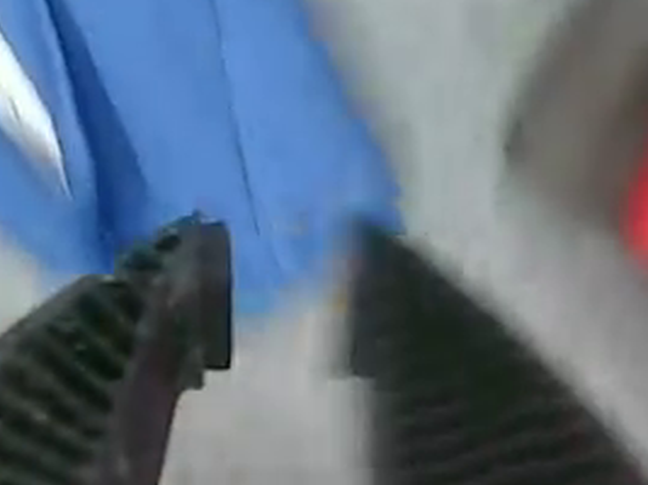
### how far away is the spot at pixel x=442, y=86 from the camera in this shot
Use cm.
approx. 24.6cm

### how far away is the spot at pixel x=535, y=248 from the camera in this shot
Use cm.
approx. 26.6cm

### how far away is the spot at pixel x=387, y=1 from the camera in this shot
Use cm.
approx. 23.6cm

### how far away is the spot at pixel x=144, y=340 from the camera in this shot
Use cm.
approx. 11.2cm

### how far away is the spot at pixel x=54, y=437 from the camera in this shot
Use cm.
approx. 9.9cm

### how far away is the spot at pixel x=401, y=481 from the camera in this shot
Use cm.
approx. 9.6cm

